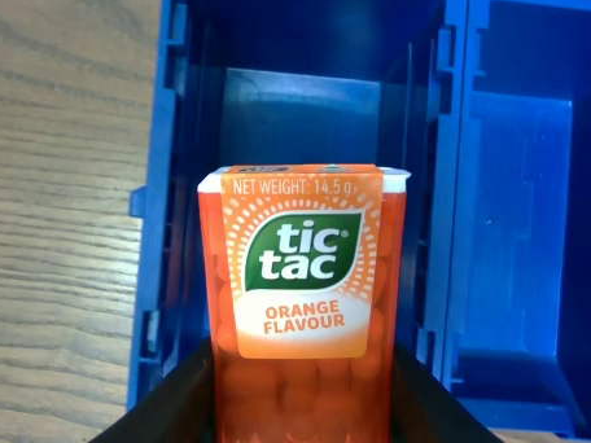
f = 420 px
The distance from the camera to the orange mint box located at [303, 281] is 84 mm.
To line the gripper up with the orange mint box located at [303, 281] in its own frame, it must move 25 mm up.
